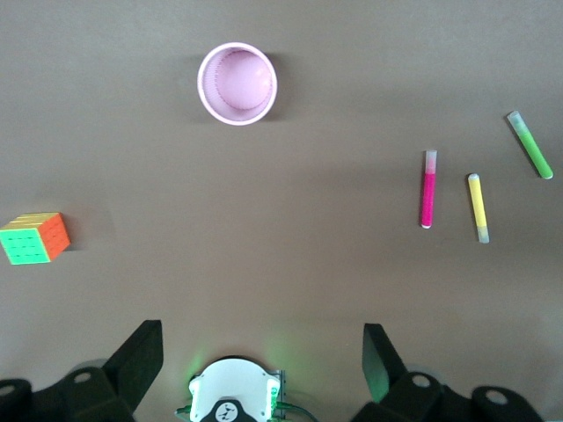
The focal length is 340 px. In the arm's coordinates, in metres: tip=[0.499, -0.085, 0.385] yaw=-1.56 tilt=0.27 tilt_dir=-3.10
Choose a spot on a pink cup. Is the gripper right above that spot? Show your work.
Pink cup: pixel (237, 81)
Going straight down, the gripper lands at: (274, 167)
Gap right in the picture ≈ -0.049 m
Gap up in the picture ≈ 0.126 m
Picture right, in the arm's axes = (cos(yaw), sin(yaw)) = (cos(-1.56), sin(-1.56)) = (0.011, -1.000)
Picture up, in the arm's axes = (-sin(yaw), cos(yaw)) = (1.000, 0.011)
Move = gap right × picture right + gap up × picture up = -0.049 × (0.011, -1.000) + 0.126 × (1.000, 0.011) = (0.125, 0.050) m
Goal = tip + move = (0.499, -0.085) + (0.125, 0.050) = (0.624, -0.035) m
Distance to move = √(0.125² + 0.050²) = 0.135 m
Lined up (within 0.02 m)? 0.135 ≥ 0.02, so no
